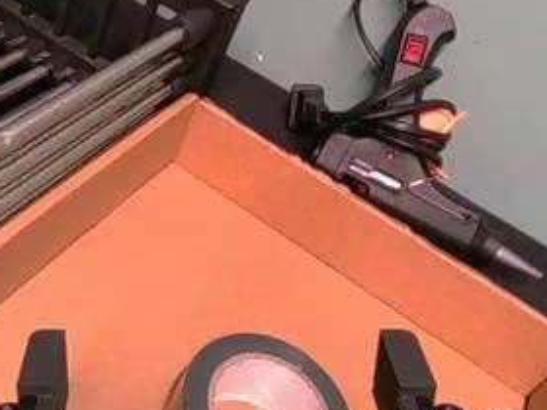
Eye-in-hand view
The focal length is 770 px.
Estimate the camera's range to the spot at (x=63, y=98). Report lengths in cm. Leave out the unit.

25.3

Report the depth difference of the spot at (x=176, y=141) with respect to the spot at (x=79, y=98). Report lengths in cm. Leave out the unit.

9.9

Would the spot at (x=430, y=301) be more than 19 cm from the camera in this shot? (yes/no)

yes

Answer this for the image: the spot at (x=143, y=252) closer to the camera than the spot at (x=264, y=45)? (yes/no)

yes

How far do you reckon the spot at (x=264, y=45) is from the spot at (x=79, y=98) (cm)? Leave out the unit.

21.3

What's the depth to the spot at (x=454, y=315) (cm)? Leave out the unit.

34.4

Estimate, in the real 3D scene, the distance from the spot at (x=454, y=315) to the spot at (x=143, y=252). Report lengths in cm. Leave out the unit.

13.5

